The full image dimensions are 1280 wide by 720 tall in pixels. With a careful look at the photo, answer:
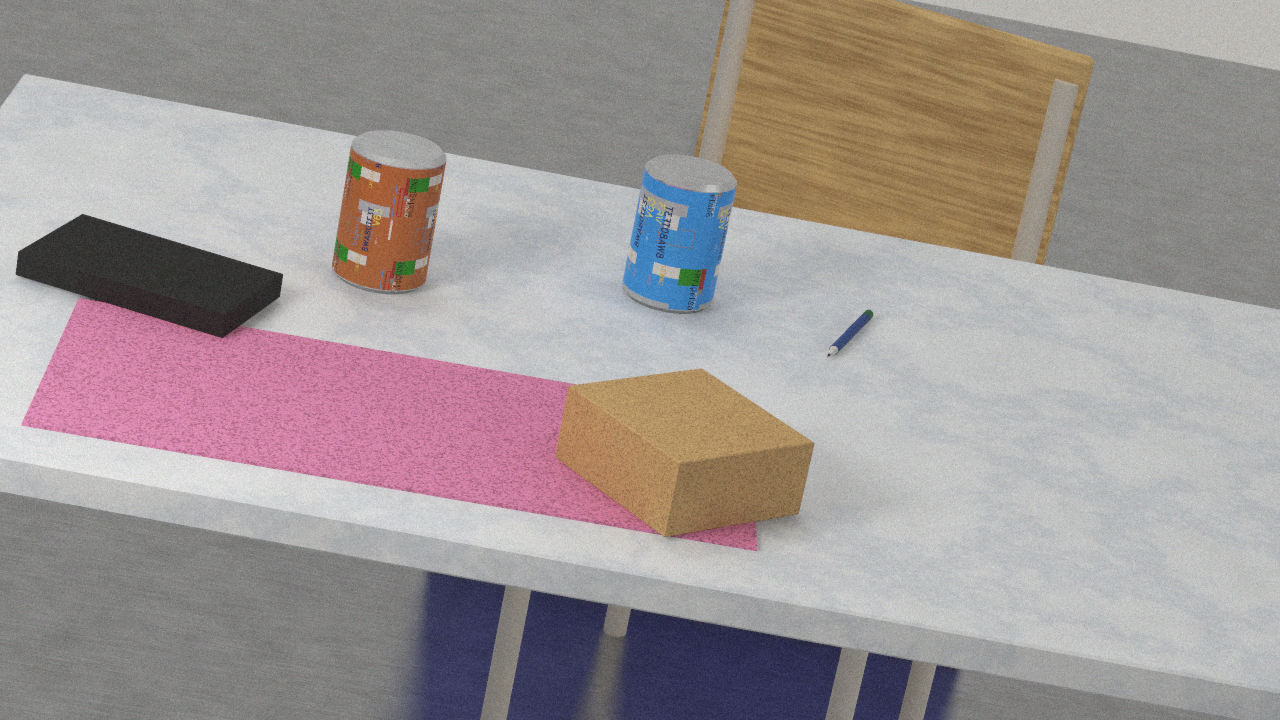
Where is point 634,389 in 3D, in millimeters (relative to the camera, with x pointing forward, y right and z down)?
(2295, -4, 21)

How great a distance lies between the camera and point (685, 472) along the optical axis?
7.216 ft

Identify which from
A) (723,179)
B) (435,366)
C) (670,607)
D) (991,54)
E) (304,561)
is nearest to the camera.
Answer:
(670,607)

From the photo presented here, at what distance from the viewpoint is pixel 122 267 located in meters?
2.42

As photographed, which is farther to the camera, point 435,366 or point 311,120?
point 311,120

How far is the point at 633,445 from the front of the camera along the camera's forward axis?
2230 mm

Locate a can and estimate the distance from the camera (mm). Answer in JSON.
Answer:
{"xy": [388, 212], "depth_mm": 2500}

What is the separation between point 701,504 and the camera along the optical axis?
7.291 ft

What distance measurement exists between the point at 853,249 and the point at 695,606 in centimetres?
71.9

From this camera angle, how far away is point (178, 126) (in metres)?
2.79

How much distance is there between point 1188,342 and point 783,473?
62.7cm

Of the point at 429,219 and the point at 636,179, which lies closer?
the point at 429,219

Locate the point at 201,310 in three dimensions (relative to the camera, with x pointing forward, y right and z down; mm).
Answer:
(2385, -318, -36)

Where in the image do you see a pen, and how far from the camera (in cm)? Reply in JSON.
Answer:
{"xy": [850, 332], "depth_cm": 261.8}

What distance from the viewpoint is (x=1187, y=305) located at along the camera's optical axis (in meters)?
2.85

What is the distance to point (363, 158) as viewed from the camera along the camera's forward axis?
98.19 inches

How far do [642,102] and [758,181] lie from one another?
7.271 feet

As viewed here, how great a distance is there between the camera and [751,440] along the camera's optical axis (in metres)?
2.25

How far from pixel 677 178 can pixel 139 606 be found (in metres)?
1.46
